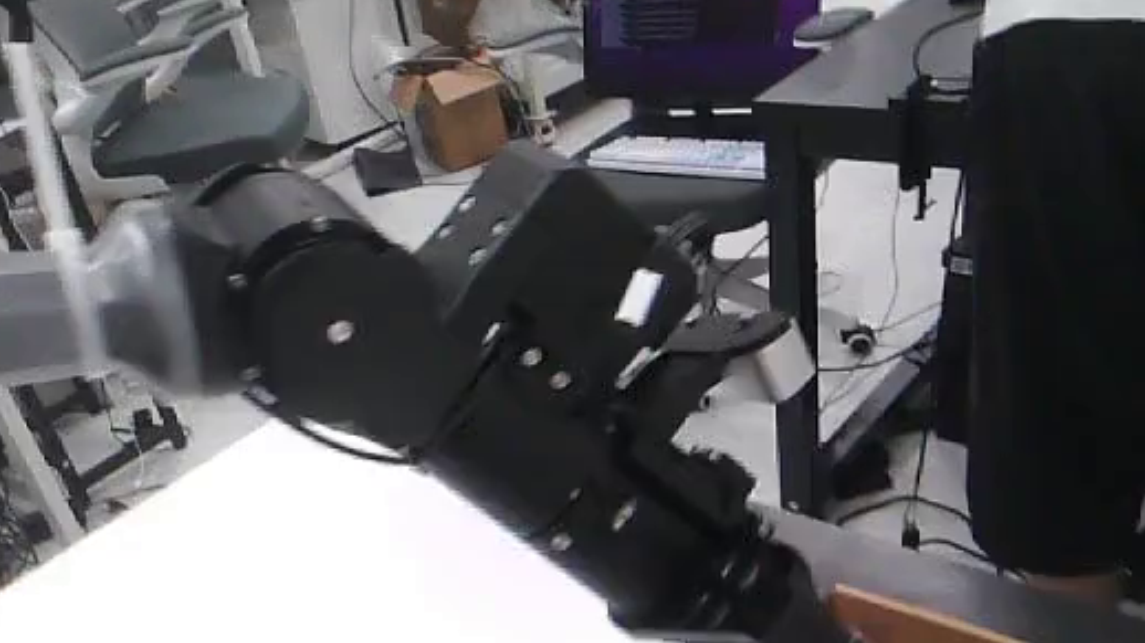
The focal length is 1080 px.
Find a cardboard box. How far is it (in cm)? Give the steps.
Location: (454, 102)
Edge pixels: (444, 69), (463, 169)
Span in the image = sqrt((463 - 444)^2 + (169 - 69)^2) = 102 px
True span ≈ 31.0 cm
Depth = focal length * true span / span in the image = 1080 * 31.0 / 102 = 328.2 cm
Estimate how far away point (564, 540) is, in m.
0.37
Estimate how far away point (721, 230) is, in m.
2.02
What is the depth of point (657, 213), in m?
2.04
